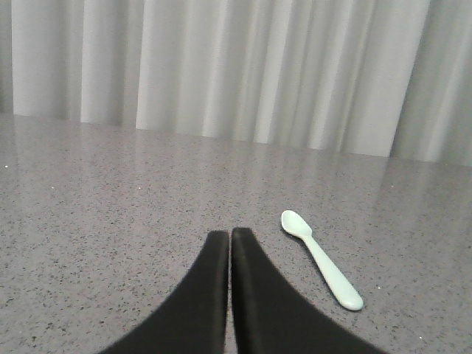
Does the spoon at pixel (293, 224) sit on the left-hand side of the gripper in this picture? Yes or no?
no

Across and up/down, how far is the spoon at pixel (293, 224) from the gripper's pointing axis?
right by 7.9 centimetres and down by 14.9 centimetres

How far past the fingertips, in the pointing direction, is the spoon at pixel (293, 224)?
approx. 25.9 centimetres

